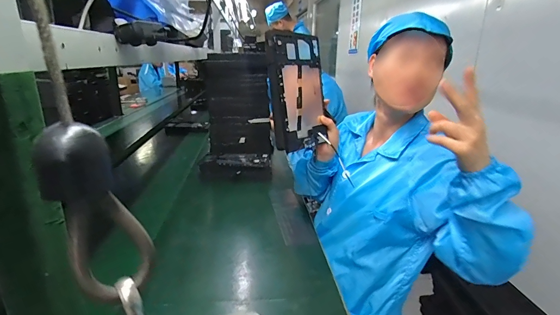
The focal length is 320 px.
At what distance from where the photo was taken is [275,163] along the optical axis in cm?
129.0

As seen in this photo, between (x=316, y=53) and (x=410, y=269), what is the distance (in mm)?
556

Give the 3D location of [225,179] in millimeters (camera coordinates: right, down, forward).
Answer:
(-192, 77, 1121)

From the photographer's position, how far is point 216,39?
213.8 centimetres

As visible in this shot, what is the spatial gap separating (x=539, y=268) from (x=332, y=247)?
1.202 m

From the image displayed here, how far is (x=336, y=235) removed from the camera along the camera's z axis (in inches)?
31.50

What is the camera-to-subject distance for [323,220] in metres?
0.867

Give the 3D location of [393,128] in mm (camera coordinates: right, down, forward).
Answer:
(275, -69, 777)

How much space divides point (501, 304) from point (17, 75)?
1647 mm

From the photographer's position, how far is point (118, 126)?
217.4 cm

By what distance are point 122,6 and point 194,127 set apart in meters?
1.331

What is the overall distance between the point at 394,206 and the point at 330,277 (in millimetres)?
214

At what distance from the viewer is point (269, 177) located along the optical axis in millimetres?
1158

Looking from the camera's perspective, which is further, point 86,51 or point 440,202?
point 440,202

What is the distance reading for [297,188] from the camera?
95.7 cm

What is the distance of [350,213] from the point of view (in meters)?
0.788

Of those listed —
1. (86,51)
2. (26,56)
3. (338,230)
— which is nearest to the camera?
(26,56)

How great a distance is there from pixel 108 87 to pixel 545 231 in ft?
8.544

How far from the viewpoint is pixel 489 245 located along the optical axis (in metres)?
0.522

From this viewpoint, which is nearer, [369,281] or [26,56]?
[26,56]

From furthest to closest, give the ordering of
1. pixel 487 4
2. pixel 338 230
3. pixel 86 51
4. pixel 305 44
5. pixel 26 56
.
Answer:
pixel 487 4
pixel 338 230
pixel 305 44
pixel 86 51
pixel 26 56

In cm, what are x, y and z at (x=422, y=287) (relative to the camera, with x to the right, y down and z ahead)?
(72.7, 66.6, 163.5)
